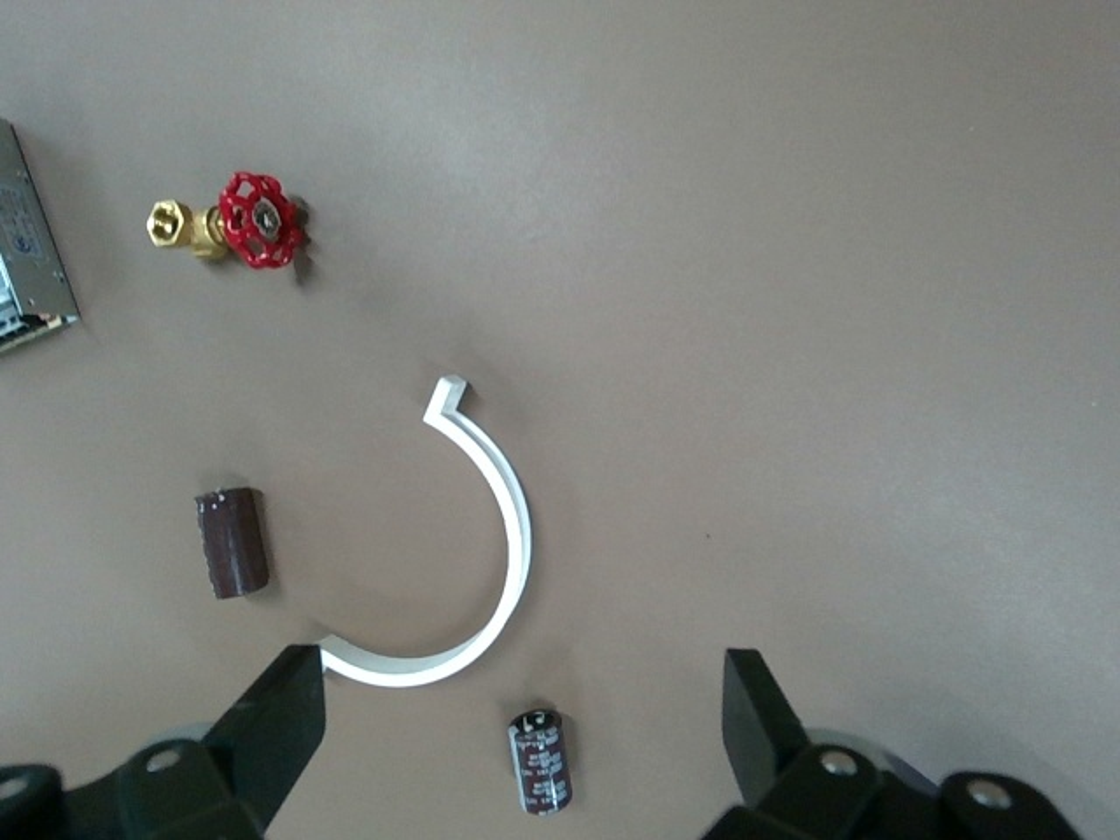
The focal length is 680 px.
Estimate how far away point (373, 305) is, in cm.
38.7
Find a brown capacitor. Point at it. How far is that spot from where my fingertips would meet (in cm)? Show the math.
Where the fingertips would meet: at (523, 683), depth ≈ 16.4 cm
Brown capacitor: at (230, 543), depth ≈ 39.0 cm
Forward = object depth - fingertip depth = 39.0 - 16.4 = 22.6 cm
Right of the fingertips ≈ -18.3 cm
Down from the fingertips ≈ 0.5 cm
Total distance = √(forward² + right² + down²) = √(22.6² + (-18.3)² + 0.5²) = 29.1 cm
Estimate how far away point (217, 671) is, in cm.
42.8
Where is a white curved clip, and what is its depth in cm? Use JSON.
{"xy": [518, 543], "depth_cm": 35.9}
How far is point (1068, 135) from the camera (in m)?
0.316
